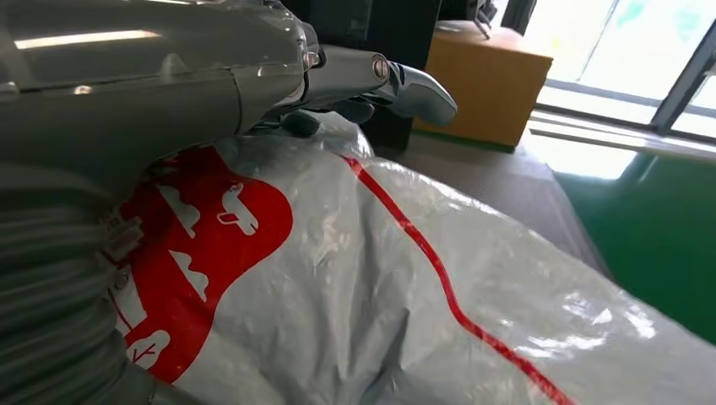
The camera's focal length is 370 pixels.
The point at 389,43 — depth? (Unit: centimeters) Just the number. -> 29.8
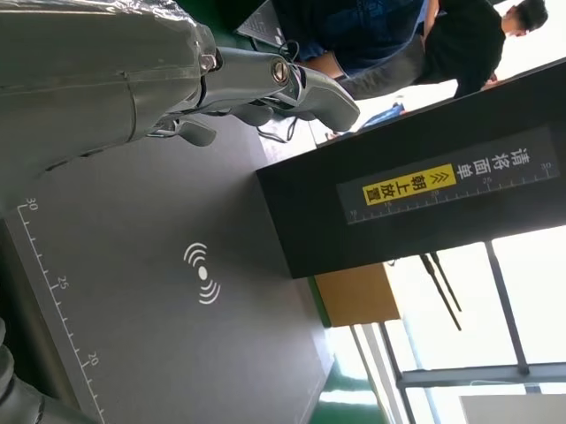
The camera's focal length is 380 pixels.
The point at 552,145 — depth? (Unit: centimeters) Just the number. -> 35.6
